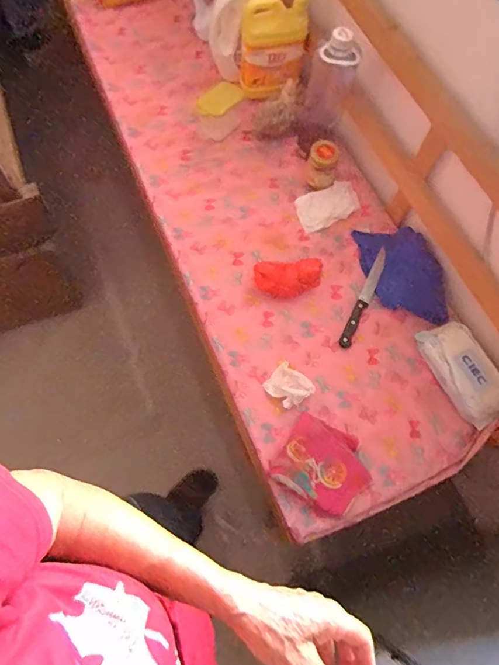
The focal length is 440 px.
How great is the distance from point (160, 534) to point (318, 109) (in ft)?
3.004

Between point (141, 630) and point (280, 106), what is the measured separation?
1.059 m

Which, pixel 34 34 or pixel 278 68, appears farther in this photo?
pixel 34 34

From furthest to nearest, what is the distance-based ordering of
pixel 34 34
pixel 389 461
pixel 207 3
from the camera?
pixel 34 34 > pixel 207 3 > pixel 389 461

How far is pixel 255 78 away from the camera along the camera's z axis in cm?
106.1

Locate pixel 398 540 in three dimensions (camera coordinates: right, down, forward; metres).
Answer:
(0.314, 0.438, 0.932)

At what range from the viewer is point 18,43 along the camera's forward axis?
1.520 metres

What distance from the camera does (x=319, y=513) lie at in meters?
0.741

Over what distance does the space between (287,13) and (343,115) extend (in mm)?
267

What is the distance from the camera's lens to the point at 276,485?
0.766 meters

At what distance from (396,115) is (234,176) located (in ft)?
1.211

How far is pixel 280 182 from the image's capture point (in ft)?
3.362

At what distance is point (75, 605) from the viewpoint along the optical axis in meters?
0.287

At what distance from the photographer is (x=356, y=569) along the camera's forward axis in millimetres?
940

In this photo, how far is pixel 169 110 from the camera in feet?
3.742

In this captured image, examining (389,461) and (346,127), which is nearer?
(389,461)

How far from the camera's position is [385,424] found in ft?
2.701

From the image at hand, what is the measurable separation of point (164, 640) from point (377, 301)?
29.04 inches

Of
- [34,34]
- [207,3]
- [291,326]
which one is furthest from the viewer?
[34,34]

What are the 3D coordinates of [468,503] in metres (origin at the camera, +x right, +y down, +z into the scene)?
(0.432, 0.337, 0.875)

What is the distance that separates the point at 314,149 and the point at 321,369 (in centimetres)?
48.9

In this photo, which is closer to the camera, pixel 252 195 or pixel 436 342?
pixel 436 342

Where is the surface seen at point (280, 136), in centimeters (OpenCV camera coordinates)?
(7.3, -46.3, 104.8)
